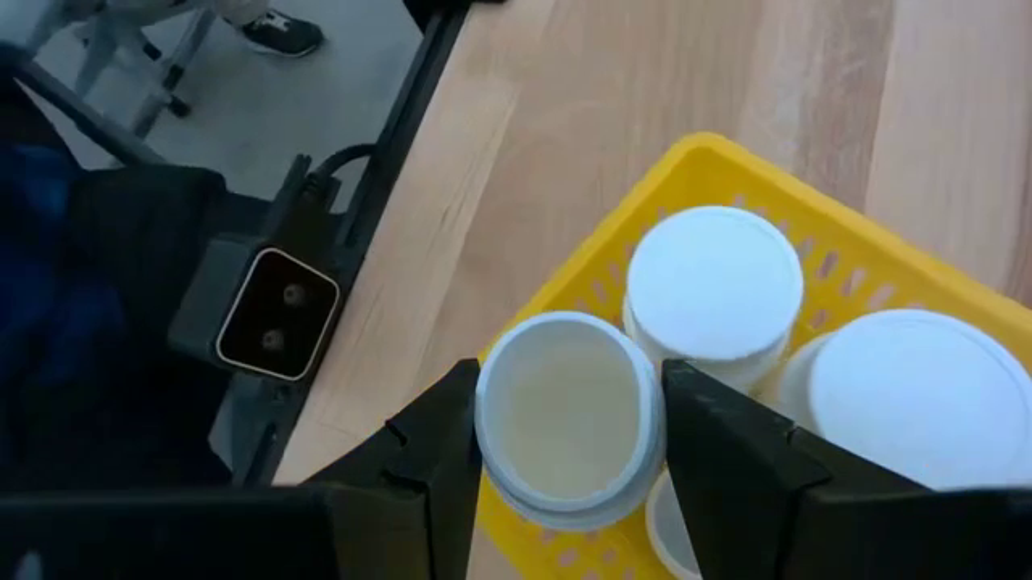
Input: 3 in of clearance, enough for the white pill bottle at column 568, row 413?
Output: yes
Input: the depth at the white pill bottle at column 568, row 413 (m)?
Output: I'd say 0.089 m.
